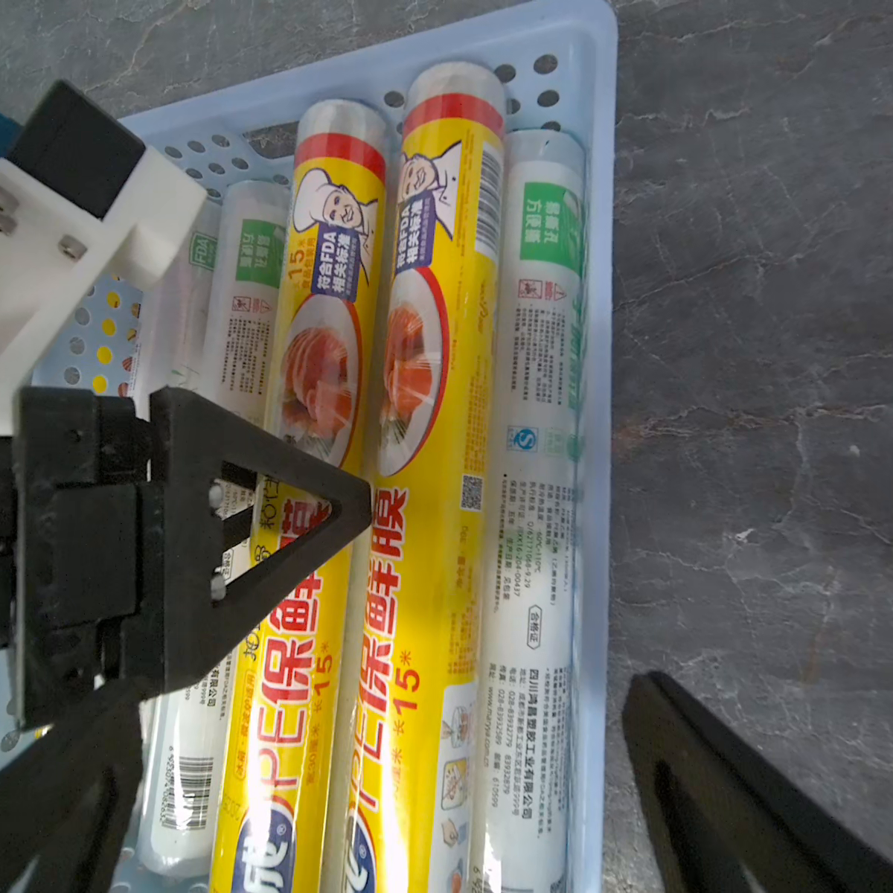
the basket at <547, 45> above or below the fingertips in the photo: Above.
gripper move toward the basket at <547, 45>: Right by 6cm, up by 12cm, forward by 15cm.
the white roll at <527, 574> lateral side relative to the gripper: Right.
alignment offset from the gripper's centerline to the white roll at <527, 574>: Right by 5cm, down by 3cm.
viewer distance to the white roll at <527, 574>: 18cm.
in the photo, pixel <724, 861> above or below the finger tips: Below.
